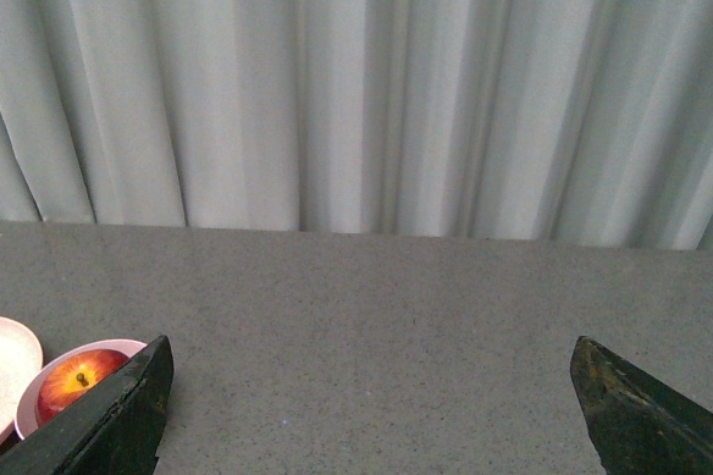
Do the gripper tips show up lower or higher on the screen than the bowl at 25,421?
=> Higher.
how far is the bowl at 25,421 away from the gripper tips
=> 41 centimeters.
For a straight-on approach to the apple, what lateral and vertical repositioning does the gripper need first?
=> 21 centimeters left / 23 centimeters down.
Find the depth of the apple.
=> 41 centimeters.
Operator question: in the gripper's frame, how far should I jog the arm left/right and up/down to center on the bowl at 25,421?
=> 25 centimeters left / 26 centimeters down.
